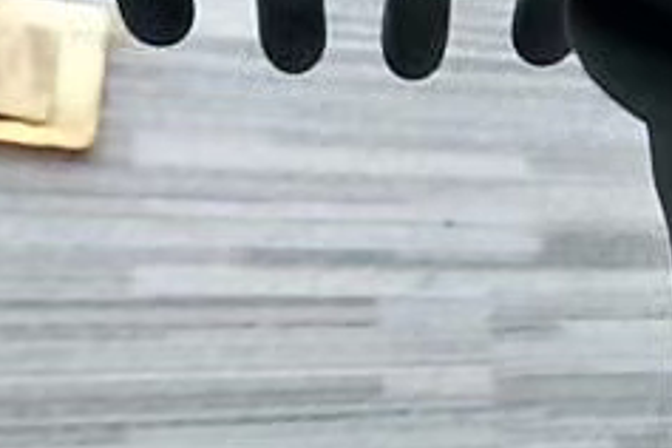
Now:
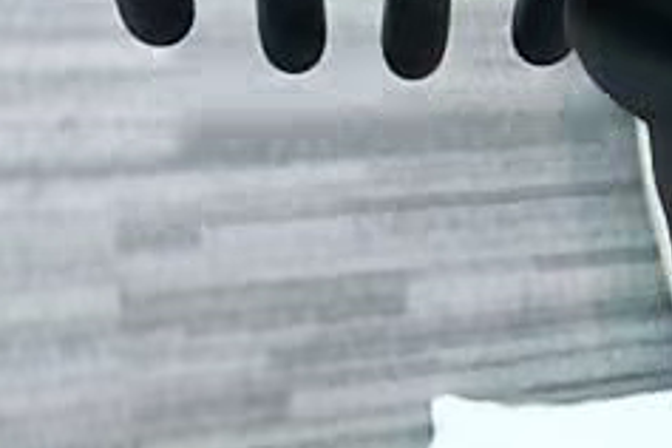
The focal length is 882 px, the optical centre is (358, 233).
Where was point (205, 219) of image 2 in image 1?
[565, 313]
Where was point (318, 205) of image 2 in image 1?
[653, 310]
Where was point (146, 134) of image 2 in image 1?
[514, 236]
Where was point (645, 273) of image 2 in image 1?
out of view
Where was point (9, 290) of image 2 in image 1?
[410, 364]
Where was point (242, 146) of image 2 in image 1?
[589, 252]
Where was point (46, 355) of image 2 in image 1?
[440, 424]
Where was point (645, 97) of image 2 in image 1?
on the gripper
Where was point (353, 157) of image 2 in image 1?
out of view
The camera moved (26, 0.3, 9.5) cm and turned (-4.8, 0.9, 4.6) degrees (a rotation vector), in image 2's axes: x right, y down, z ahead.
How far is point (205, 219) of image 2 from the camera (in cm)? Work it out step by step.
In image 1: (565, 313)
Lens distortion: small
With the camera's turn undone = (565, 313) rotated by (4.8, -0.9, -4.6) degrees = (553, 223)
Shift in x = 553 - 205 = 348 px
Pixels from centre = 553 - 358 = 195 px
Depth = (focal length × move right - pixels from centre × move ahead) / shift = (882 × 26 - 195 × 9.5) / 348 = (22932 - 1852.5) / 348 = 21079.5 / 348 = 60.6 cm
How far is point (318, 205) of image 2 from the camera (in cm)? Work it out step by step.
In image 1: (653, 310)
Lens distortion: small
With the camera's turn undone = (653, 310) rotated by (4.8, -0.9, -4.6) degrees = (639, 213)
Shift in x = 639 - 318 = 321 px
Pixels from centre = 639 - 358 = 281 px
Depth = (focal length × move right - pixels from centre × move ahead) / shift = (882 × 26 - 281 × 9.5) / 321 = (22932 - 2669.5) / 321 = 20262.5 / 321 = 63.1 cm
